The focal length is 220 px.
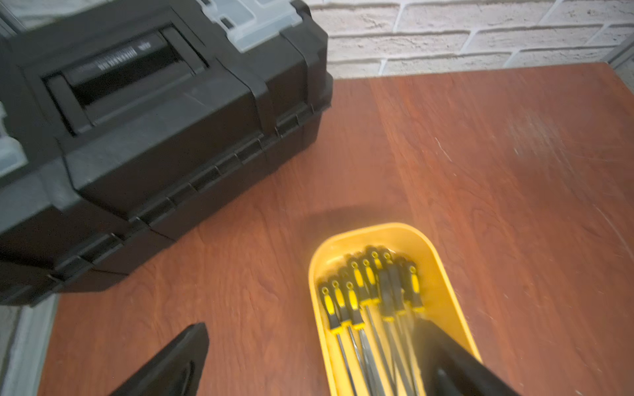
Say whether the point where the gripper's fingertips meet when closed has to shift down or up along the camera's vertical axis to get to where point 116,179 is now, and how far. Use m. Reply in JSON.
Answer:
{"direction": "up", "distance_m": 0.069}

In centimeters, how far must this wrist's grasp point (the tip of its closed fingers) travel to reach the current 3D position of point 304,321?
23.3

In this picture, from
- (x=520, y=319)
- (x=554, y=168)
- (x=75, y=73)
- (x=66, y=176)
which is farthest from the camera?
(x=554, y=168)

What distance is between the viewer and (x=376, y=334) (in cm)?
29.9

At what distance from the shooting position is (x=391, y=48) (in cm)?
46.4

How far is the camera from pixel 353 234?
288 millimetres

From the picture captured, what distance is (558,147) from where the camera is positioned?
0.434 metres

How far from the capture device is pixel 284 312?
308 mm

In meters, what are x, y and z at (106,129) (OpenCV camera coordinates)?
(-0.178, -0.060, 0.191)

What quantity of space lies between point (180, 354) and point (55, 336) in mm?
381

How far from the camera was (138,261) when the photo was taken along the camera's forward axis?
30.5cm

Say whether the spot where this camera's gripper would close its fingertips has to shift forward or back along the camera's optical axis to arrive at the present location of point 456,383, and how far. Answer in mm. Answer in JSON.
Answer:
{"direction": "back", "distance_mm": 27}

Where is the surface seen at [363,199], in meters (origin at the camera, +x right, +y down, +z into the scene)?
(0.086, -0.006, 0.373)

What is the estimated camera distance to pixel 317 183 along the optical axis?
15.00 inches

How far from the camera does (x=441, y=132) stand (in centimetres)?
43.4

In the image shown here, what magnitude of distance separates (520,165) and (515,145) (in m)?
0.044

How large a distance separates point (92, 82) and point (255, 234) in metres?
0.238

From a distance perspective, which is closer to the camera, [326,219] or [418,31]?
[326,219]

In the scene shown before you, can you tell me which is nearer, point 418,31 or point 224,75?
point 224,75

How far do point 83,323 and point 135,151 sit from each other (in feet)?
0.882

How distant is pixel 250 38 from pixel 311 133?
152mm

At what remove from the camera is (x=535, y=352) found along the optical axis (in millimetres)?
304

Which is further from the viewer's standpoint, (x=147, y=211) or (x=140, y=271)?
(x=140, y=271)

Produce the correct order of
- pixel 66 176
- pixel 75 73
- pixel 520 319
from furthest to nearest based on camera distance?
pixel 520 319
pixel 75 73
pixel 66 176

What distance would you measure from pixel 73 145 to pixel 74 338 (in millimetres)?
262

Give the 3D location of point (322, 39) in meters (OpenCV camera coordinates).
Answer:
(0.011, -0.177, 0.256)

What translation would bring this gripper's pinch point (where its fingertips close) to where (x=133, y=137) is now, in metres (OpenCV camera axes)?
(-0.156, -0.104, 0.097)
